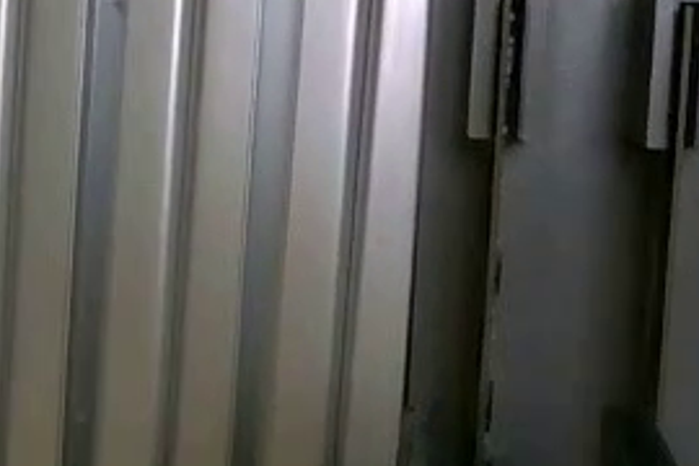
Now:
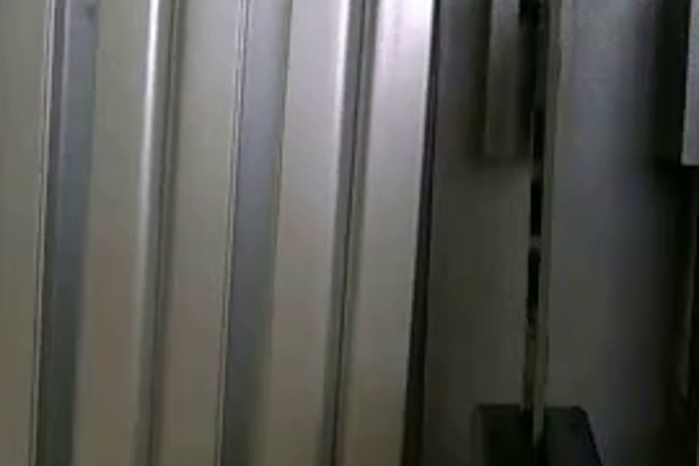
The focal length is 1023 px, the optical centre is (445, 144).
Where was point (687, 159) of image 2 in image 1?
[651, 144]
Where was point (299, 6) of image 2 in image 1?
[310, 3]
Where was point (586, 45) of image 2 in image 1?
[570, 42]
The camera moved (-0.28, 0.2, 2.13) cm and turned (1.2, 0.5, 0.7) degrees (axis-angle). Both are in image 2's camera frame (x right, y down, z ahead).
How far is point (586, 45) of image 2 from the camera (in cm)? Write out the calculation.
In image 1: (570, 42)
Lens distortion: small
Corrected for the turn = (570, 42) rotated by (-1.2, -0.5, -0.7) degrees = (560, 62)
Shift in x = 560 - 586 = -26 px
Pixels from centre = 560 - 445 = 115 px
Depth = (focal length · move right - pixels from centre · move ahead) / shift = (1023 · (-0.28) - 115 · 2.13) / (-26) = (-286.44 - 244.95) / (-26) = -531.39 / (-26) = 20.4 cm
